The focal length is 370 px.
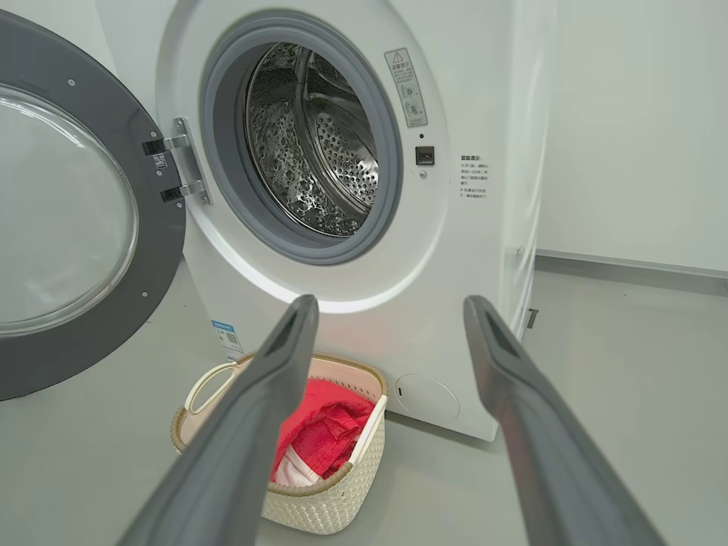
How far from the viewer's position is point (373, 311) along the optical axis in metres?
0.513

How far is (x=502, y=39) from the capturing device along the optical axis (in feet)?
1.056

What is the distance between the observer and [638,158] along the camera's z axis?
0.750 m

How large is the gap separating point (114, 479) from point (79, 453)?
4.71 inches

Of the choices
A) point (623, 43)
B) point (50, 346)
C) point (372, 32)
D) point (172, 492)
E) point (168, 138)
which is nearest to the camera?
point (172, 492)

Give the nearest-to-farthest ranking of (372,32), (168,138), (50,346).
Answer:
(372,32), (50,346), (168,138)

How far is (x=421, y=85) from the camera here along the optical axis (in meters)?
0.381

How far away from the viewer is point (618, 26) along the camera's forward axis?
26.83 inches

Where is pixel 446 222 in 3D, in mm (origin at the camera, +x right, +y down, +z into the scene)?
(90, -55, 412)

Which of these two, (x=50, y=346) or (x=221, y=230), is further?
(x=221, y=230)

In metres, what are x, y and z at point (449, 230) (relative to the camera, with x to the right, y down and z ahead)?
(0.094, -0.046, 0.414)

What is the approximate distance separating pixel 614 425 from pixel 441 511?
0.315 m

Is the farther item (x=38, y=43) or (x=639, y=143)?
(x=639, y=143)

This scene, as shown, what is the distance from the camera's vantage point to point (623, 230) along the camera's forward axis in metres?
0.820

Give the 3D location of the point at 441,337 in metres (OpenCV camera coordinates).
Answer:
(0.102, 0.084, 0.481)

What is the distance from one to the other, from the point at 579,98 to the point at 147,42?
76.5 cm

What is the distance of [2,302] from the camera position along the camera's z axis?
15.84 inches

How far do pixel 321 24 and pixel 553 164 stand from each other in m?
0.639

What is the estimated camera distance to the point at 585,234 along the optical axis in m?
0.865

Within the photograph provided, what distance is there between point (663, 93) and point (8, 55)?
979 millimetres

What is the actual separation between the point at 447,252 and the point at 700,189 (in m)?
0.659

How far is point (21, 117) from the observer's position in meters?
0.400

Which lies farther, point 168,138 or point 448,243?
point 168,138
